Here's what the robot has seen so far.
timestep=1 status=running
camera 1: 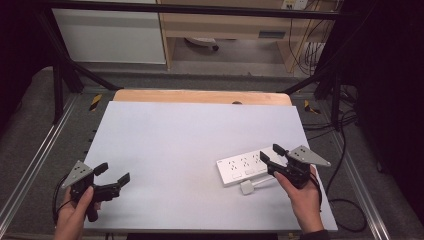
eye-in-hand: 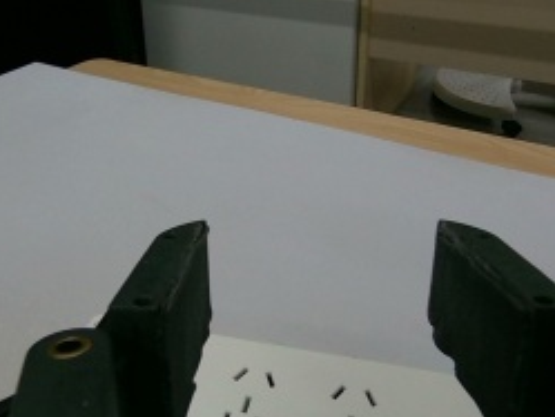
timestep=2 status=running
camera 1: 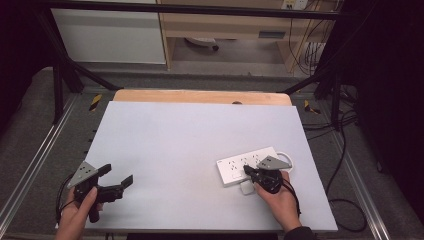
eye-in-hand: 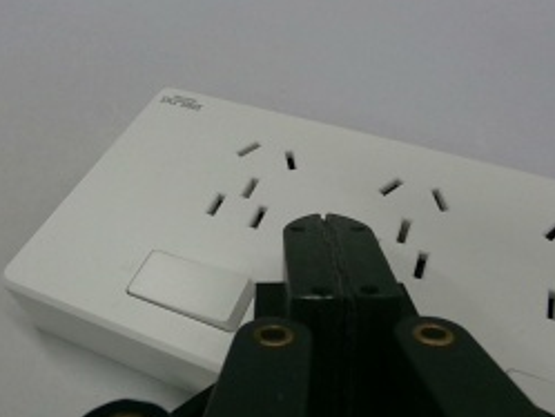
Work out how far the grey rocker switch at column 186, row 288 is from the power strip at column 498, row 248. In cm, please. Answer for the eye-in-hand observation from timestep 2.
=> 7.9 centimeters
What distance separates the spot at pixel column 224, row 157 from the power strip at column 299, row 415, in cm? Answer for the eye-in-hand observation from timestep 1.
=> roughly 27.1 centimeters
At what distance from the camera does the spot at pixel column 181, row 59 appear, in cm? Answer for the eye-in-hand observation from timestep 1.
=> 172.4 centimeters.
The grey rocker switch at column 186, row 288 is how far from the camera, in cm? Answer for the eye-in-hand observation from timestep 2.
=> Estimated at 11.6 centimeters.
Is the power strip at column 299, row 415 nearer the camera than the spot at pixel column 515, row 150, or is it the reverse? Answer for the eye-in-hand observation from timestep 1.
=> That's the power strip at column 299, row 415.
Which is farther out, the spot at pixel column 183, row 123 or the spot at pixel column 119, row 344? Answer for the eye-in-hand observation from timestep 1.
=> The spot at pixel column 183, row 123 is deeper.
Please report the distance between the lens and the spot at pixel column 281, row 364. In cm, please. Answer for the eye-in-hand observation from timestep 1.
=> The spot at pixel column 281, row 364 sits about 21.7 centimeters away.
